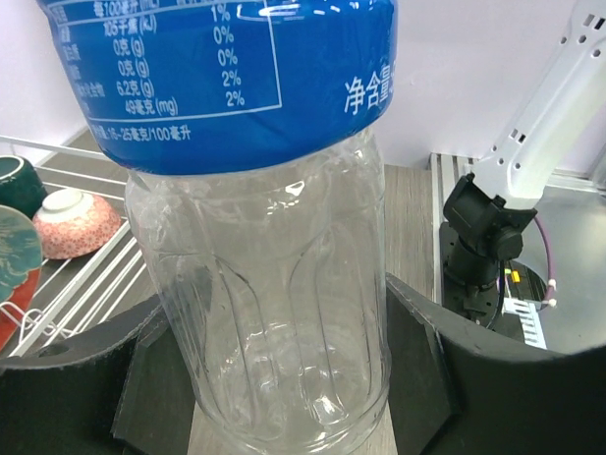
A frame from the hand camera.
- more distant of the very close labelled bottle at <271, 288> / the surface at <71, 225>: surface at <71, 225>
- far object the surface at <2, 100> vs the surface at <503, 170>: surface at <2, 100>
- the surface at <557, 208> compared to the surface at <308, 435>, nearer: surface at <308, 435>
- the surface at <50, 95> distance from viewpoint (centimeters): 73.7
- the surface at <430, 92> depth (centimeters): 67.3
